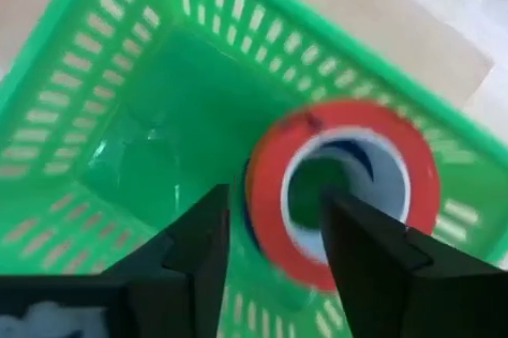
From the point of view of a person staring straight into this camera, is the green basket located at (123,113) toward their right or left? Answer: right
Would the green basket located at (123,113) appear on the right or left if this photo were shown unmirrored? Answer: left
